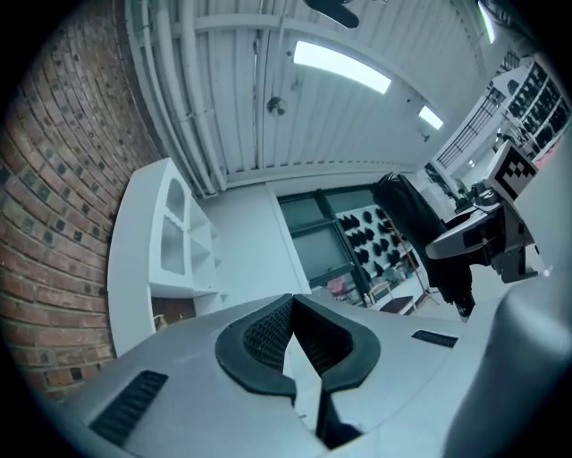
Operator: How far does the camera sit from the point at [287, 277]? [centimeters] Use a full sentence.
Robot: The point at [287, 277] lies at roughly 147cm from the camera.
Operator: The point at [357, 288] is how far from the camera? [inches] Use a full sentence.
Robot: From where the picture was taken, the point at [357, 288] is about 76in away.
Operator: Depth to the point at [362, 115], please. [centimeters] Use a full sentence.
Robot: From the lens, the point at [362, 115] is about 156cm away.
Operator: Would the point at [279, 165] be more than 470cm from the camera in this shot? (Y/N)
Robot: N
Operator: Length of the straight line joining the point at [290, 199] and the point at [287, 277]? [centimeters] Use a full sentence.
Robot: The distance from the point at [290, 199] to the point at [287, 277] is 144cm.
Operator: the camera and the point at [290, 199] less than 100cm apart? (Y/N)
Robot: N
